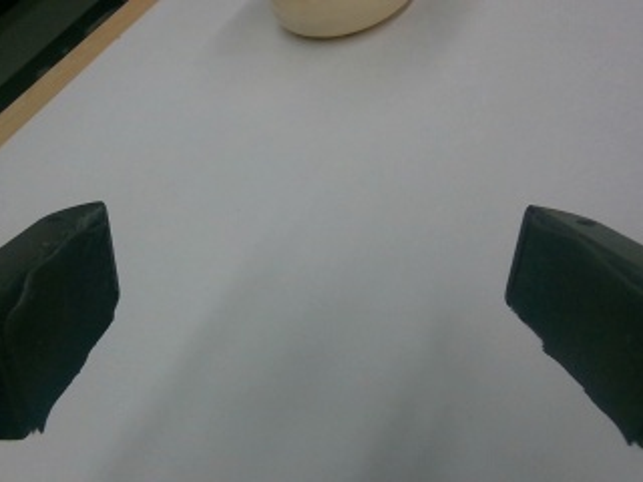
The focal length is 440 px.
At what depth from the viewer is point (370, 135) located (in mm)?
231

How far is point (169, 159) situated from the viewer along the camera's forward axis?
261 millimetres

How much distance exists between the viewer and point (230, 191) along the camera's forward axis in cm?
23.3

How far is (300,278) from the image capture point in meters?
0.192

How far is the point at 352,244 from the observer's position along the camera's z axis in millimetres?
196

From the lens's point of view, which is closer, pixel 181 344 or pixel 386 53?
pixel 181 344

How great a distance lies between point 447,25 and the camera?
0.881 feet

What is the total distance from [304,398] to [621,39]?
0.755 feet

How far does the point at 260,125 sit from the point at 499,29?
14.6 centimetres

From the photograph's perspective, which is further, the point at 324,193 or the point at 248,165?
the point at 248,165

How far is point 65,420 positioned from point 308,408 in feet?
0.357

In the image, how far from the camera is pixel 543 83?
224 millimetres

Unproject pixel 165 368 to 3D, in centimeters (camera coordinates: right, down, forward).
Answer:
(-6.7, 5.5, 18.2)

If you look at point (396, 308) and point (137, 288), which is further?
point (137, 288)

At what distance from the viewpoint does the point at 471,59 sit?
247 mm

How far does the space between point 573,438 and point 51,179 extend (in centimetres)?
31.3

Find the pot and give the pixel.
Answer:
(338, 17)

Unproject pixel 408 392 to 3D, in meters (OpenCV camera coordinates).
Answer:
(0.030, 0.053, 0.156)
